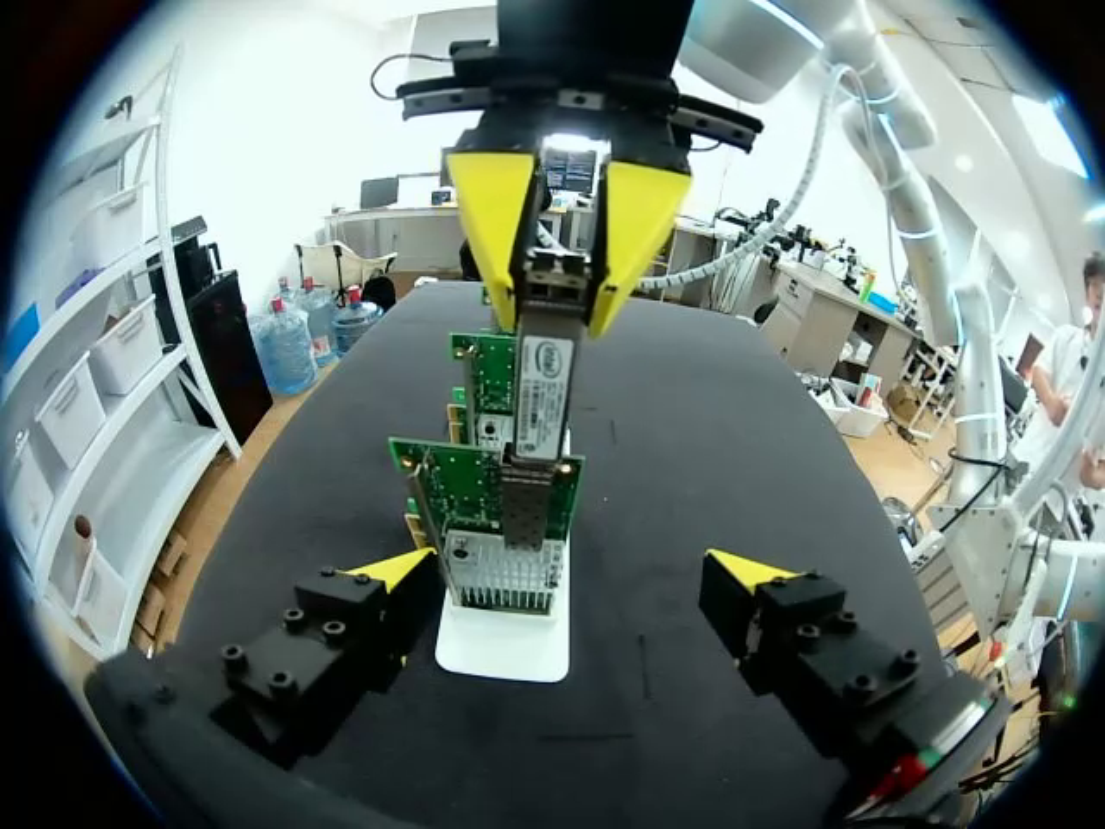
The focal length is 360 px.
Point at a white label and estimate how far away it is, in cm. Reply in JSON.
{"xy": [546, 358], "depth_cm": 9.4}
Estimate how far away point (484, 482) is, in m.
0.127
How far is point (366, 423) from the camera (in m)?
0.326
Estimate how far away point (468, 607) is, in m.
0.199
